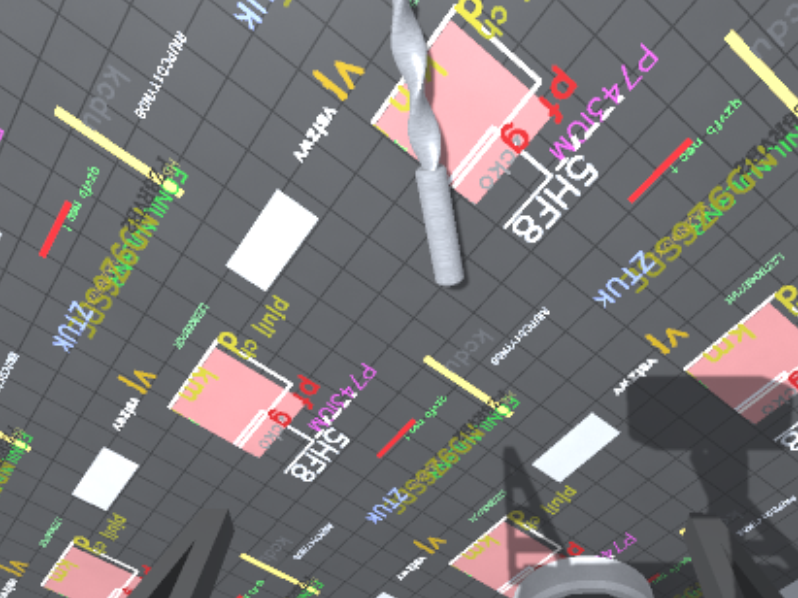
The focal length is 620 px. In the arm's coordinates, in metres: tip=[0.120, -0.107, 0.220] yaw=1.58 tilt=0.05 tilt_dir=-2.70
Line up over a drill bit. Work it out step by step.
Drill bit: pixel (426, 144)
Spot straight below the gripper: (471, 185)
Error right in the image ≈ -0.019 m
Error up in the image ≈ 0.019 m
Image right, in the arm's axes = (cos(yaw), sin(yaw)) = (cos(1.58), sin(1.58)) = (-0.009, 1.000)
Image up, in the arm's axes = (-sin(yaw), cos(yaw)) = (-1.000, -0.009)
Move = error right × image right + error up × image up = -0.019 × (-0.009, 1.000) + 0.019 × (-1.000, -0.009) = (-0.019, -0.019) m
Goal = tip + move = (0.120, -0.107) + (-0.019, -0.019) = (0.101, -0.126) m
Length of the move = √((-0.019)² + (-0.019)²) = 0.027 m
Lined up before the move (within 0.02 m)? 0.027 ≥ 0.02, so no
